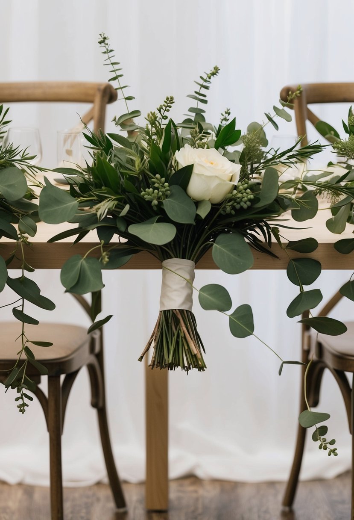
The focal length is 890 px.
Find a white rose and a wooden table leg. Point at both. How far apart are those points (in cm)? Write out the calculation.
White rose: at (208, 173), depth ≈ 146.6 cm
Wooden table leg: at (156, 438), depth ≈ 245.4 cm
Offset across the image ≈ 64.6 cm
Depth offset = 245.4 - 146.6 = 98.8 cm
Straight-line distance = √(offset across the image² + depth offset²) = √(64.6² + 98.8²) = 118.0 cm
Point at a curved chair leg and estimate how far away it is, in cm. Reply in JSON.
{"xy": [105, 430], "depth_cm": 244.5}
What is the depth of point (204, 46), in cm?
282.9
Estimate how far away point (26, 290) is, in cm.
151.4
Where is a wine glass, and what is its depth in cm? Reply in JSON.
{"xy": [25, 142], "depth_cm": 196.1}
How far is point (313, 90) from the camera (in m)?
2.475
